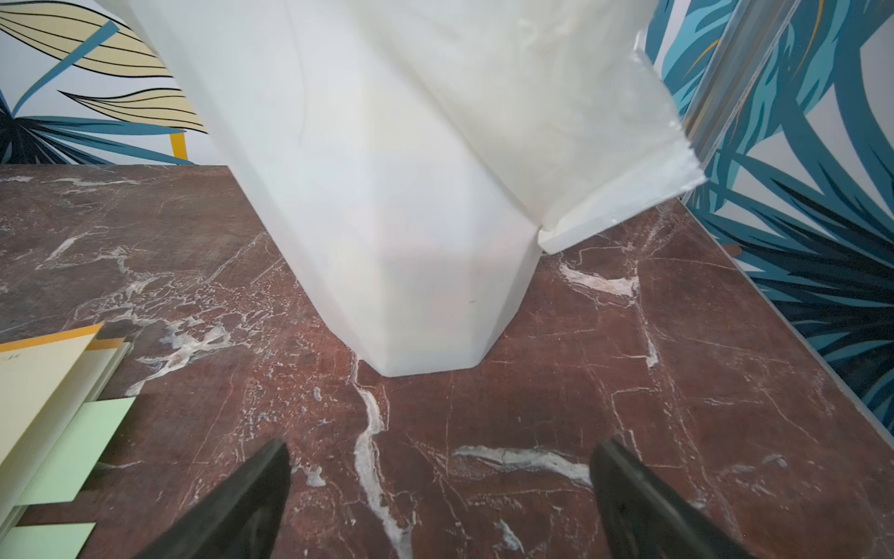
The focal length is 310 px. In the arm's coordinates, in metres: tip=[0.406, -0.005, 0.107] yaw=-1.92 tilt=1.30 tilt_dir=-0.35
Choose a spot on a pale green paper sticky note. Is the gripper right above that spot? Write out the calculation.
Pale green paper sticky note: pixel (79, 443)
Where the gripper would land: (442, 530)
Offset right in the image ≈ -0.212 m
Offset up in the image ≈ 0.036 m
Image right, in the arm's axes = (cos(yaw), sin(yaw)) = (cos(-1.92), sin(-1.92)) = (-0.342, -0.940)
Image up, in the arm's axes = (-sin(yaw), cos(yaw)) = (0.940, -0.342)
Move = offset right × image right + offset up × image up = -0.212 × (-0.342, -0.940) + 0.036 × (0.940, -0.342) = (0.106, 0.187) m
New position = tip + move = (0.406, -0.005) + (0.106, 0.187) = (0.512, 0.182) m
Distance to move = √(0.106² + 0.187²) = 0.215 m
Lined up (within 0.02 m)? 0.215 ≥ 0.02, so no
